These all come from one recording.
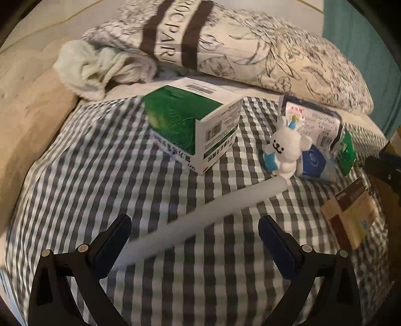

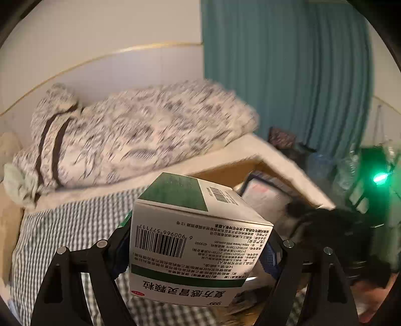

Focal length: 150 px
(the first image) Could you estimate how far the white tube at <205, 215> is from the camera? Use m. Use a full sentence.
The scene depth at the white tube at <205, 215> is 0.148 m.
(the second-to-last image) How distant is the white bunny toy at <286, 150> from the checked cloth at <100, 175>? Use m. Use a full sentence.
distance from the checked cloth at <100, 175> to the white bunny toy at <286, 150> is roughly 0.230 m
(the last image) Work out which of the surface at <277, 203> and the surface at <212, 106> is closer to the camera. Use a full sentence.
Of the surface at <277, 203> and the surface at <212, 106>, the lower depth value goes to the surface at <277, 203>.
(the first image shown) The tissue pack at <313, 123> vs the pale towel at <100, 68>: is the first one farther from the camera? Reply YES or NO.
NO
